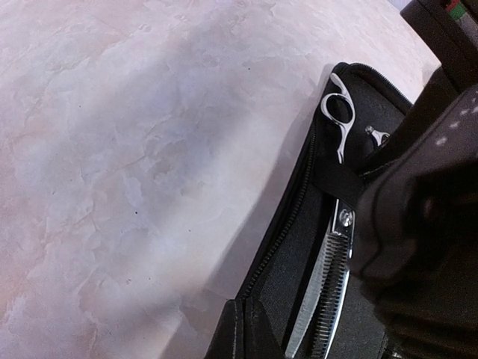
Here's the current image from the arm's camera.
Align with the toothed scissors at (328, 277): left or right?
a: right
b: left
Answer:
a
